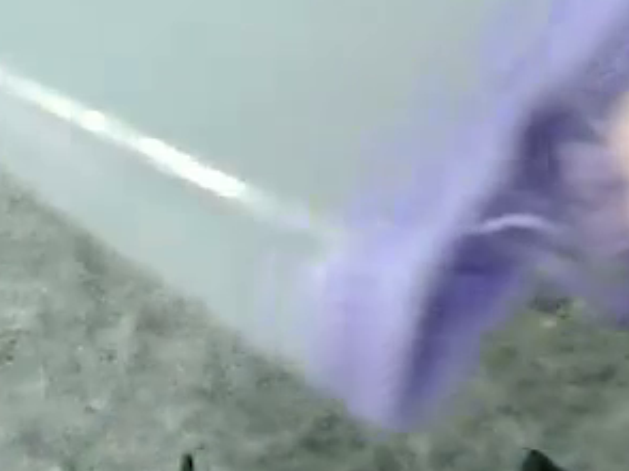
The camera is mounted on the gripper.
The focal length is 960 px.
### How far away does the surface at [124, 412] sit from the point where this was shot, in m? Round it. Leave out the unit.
0.19

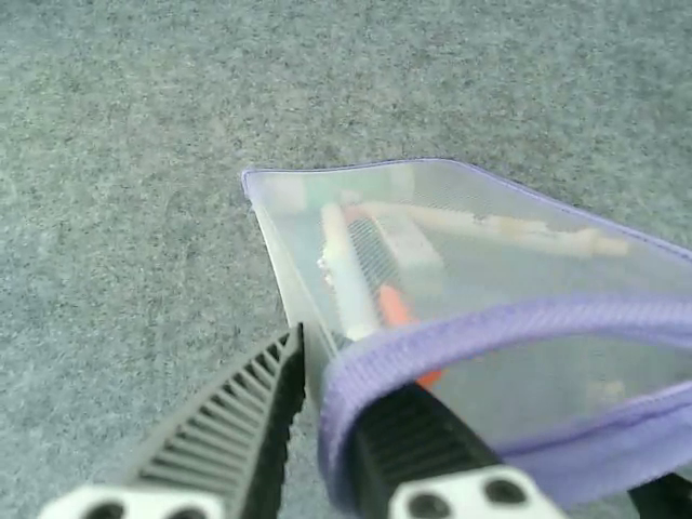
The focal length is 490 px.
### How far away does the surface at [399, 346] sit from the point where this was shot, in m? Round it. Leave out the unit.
0.11

